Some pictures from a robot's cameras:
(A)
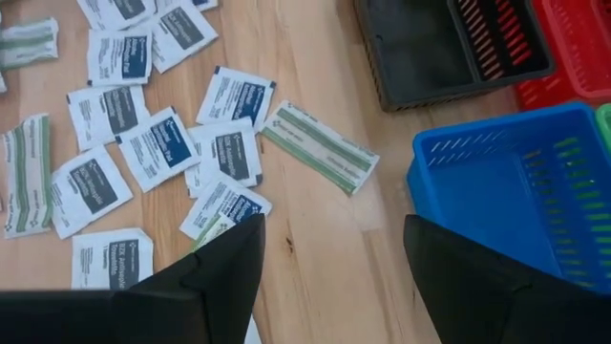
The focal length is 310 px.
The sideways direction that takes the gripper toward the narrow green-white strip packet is left.
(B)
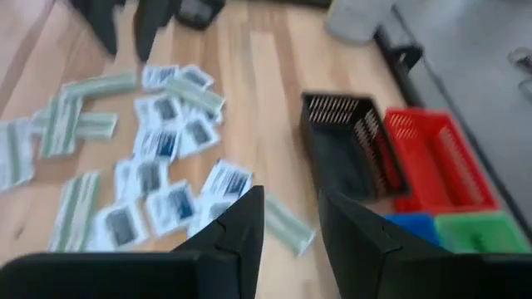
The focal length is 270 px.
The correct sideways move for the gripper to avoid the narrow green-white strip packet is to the right.
